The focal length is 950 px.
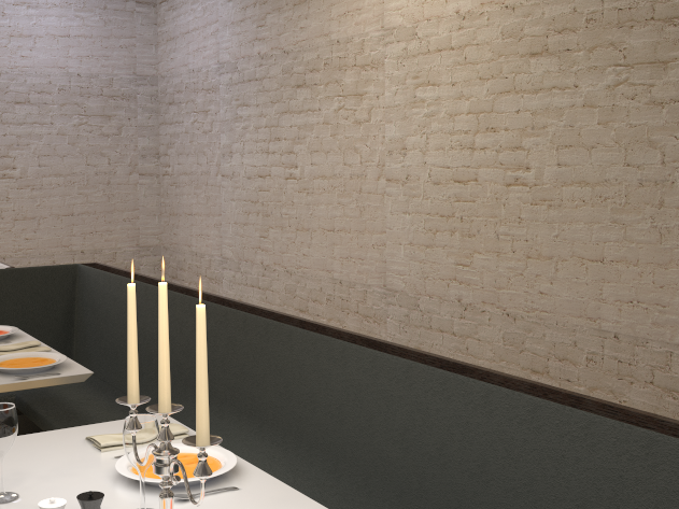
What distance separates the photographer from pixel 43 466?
8.49ft

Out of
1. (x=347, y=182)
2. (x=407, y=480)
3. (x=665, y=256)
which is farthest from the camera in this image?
(x=347, y=182)

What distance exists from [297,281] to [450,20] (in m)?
2.62

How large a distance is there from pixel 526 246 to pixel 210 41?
14.3 feet

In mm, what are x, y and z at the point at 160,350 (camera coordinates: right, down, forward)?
(-331, 177, 1763)

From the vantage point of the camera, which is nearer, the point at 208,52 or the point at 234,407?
the point at 234,407

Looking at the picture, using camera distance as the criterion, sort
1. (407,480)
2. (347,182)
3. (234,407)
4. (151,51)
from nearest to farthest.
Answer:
(407,480)
(234,407)
(347,182)
(151,51)

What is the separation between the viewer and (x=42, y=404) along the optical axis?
176 inches

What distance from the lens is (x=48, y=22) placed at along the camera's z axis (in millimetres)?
9091

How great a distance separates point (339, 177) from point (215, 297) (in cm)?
299

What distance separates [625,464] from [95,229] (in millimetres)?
8036

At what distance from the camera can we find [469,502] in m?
2.58

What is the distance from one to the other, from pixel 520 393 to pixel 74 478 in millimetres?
1166

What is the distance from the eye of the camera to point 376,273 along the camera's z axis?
6.73m

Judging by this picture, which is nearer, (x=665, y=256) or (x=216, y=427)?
(x=216, y=427)

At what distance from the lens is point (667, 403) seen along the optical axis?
4.78m

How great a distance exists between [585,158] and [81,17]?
599cm

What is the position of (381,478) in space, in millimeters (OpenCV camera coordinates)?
(122, 664, 2903)

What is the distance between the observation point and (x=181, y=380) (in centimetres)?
412

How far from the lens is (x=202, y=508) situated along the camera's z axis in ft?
7.53

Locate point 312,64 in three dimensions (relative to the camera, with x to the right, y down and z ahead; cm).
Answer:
(-21, -146, 725)

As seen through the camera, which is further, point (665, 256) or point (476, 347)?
point (476, 347)

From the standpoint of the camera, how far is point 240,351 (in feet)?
12.0
